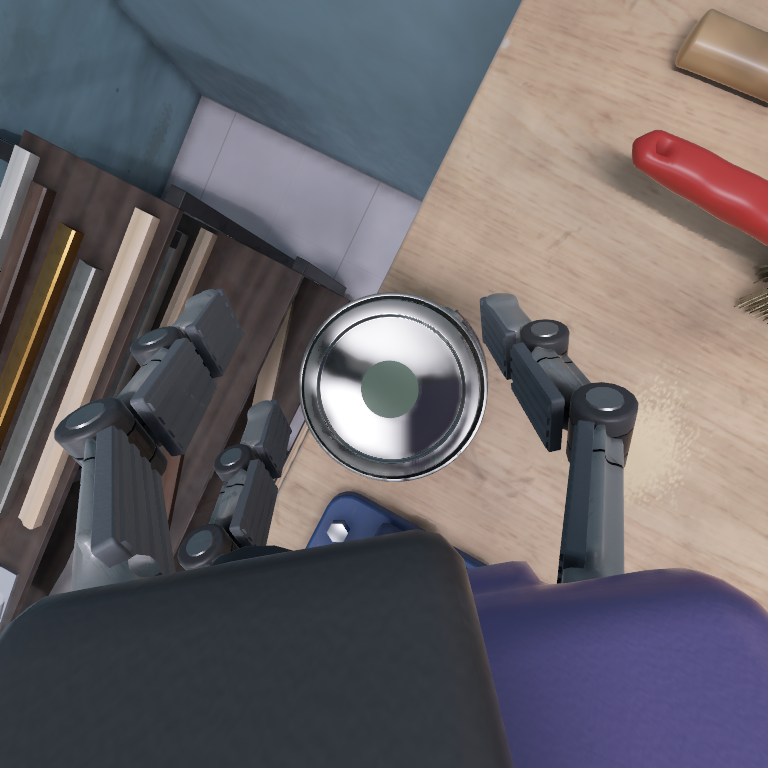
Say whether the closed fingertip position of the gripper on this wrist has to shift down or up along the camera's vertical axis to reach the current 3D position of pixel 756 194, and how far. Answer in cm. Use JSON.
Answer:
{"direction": "up", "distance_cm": 9.4}

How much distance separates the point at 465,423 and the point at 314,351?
3.48 inches

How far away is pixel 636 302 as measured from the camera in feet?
0.961

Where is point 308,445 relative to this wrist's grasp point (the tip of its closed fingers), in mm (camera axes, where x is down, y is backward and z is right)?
(61, -183, -59)

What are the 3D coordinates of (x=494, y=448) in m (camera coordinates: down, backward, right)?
(0.051, -0.316, 0.088)

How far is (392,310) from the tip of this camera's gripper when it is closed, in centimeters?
6.0

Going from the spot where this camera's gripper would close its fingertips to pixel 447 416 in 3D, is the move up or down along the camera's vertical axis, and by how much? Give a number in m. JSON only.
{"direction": "down", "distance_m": 0.025}

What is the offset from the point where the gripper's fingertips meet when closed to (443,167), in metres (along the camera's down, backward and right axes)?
(-0.158, -0.150, 0.051)

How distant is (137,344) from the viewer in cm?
11.8

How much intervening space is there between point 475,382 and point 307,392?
0.293 ft

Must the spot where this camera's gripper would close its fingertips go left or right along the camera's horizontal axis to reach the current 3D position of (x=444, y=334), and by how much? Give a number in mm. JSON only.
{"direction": "right", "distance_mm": 36}

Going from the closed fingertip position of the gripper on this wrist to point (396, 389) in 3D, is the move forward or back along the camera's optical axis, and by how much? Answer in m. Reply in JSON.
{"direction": "forward", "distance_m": 0.056}

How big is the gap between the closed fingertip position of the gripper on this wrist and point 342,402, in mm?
66

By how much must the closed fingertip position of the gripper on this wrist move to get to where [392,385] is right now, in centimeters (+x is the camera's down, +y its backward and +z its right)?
(0.9, -5.6, 1.0)

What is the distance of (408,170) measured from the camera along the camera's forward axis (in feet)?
3.242

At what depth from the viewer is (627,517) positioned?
0.306m

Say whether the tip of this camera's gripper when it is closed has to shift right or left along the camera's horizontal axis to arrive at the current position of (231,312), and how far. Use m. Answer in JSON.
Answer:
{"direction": "left", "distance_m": 0.052}

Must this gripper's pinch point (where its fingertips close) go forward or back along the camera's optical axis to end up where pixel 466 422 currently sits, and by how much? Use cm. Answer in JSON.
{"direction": "forward", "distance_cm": 5.1}

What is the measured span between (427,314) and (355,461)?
8.7 cm

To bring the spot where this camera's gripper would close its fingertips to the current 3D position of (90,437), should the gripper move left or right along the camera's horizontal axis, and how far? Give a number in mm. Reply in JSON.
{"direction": "left", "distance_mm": 59}
